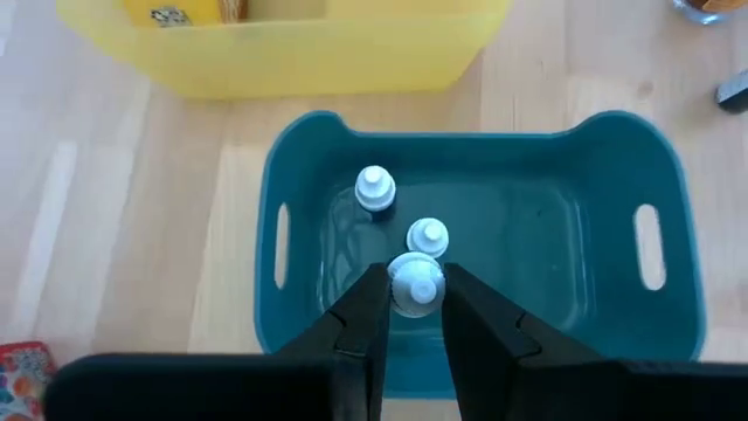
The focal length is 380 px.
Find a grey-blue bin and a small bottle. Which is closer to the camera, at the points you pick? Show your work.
Grey-blue bin: pixel (479, 164), depth ≈ 18.6 cm
Small bottle: pixel (416, 284), depth ≈ 9.5 cm
Comparison: 9.5 < 18.6
Answer: small bottle
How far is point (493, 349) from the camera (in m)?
0.064
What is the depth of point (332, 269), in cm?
18.9
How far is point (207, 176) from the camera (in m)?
0.204
